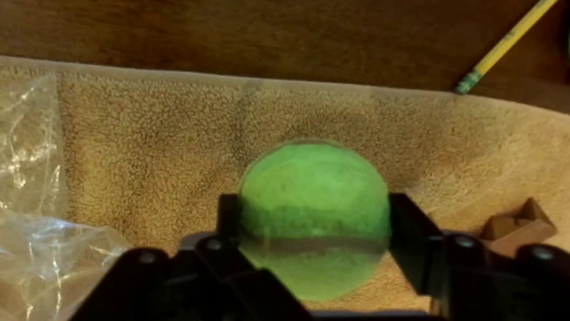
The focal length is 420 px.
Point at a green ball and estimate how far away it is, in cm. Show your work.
Position in the image: (315, 235)
Endpoints: (312, 140), (317, 300)
Size in the image = √((317 − 312)² + (300 − 140)²) = 160 px
True size ≈ 5.9 cm
Depth = focal length × true size ÷ size in the image = 420 × 5.9 ÷ 160 = 15.5 cm
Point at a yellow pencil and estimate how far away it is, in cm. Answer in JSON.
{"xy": [541, 9], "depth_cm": 24.1}
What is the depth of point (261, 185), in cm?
15.2
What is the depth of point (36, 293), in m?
0.201
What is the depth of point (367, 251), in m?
0.148
